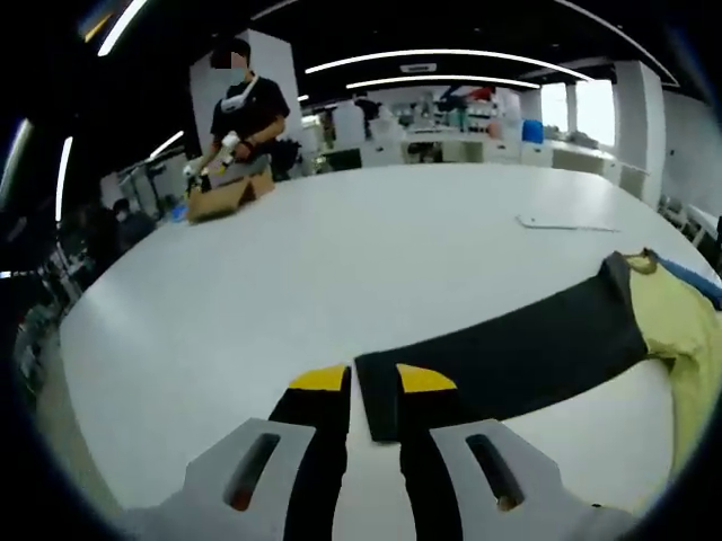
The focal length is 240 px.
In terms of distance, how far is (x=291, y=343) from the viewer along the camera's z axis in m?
0.24

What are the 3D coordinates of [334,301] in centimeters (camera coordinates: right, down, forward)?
(-4.6, 4.4, 29.6)

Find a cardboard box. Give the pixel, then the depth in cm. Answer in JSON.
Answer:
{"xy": [226, 198], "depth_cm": 75.8}

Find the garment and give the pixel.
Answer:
(688,339)

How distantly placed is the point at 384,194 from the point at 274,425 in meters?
0.64

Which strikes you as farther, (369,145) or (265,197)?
(369,145)

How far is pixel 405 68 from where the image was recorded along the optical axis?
4152 mm

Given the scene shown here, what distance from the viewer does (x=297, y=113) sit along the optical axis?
8.625ft

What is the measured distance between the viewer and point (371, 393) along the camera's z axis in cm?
18.2

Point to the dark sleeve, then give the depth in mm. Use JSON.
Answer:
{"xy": [508, 351], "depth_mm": 189}

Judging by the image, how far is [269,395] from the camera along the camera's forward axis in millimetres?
188

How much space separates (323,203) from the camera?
66.5cm

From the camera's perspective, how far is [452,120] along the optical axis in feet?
14.96

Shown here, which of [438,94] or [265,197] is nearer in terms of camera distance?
[265,197]

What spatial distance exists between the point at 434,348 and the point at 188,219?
1.07 meters

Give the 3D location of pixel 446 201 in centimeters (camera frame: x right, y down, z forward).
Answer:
(17.9, -15.5, 53.9)

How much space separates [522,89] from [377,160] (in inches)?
205.58

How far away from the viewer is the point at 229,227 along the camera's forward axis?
0.68 meters

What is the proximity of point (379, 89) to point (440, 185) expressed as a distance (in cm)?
581.6

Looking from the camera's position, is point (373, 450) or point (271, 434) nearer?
point (271, 434)
